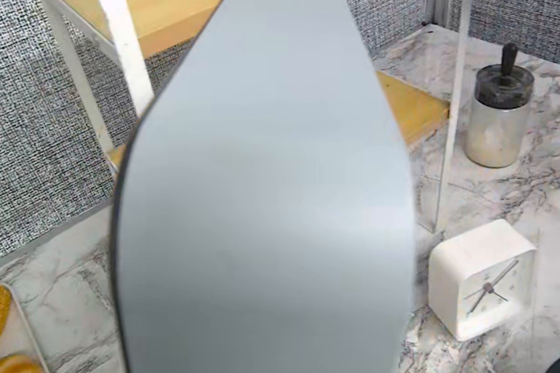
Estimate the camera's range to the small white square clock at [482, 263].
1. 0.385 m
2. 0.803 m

1.

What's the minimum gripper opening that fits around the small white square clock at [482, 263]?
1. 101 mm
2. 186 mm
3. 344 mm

1.

